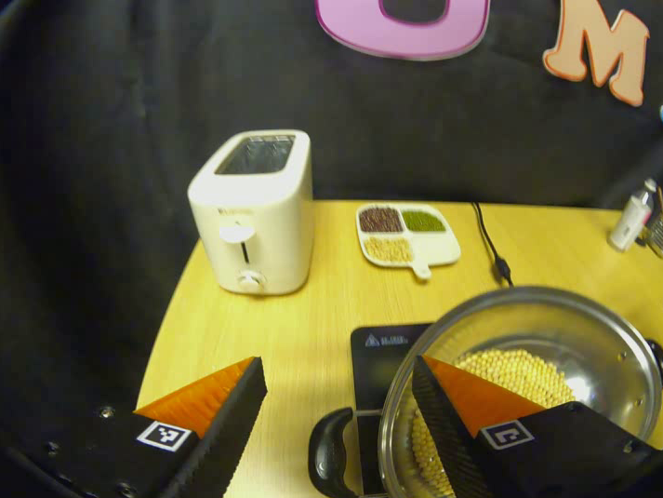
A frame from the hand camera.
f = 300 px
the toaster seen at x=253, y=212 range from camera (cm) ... 28.0
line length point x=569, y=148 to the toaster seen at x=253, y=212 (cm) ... 59.5
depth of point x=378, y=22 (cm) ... 30.7
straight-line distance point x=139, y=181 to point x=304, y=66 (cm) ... 35.0
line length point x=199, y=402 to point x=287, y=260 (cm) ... 24.4
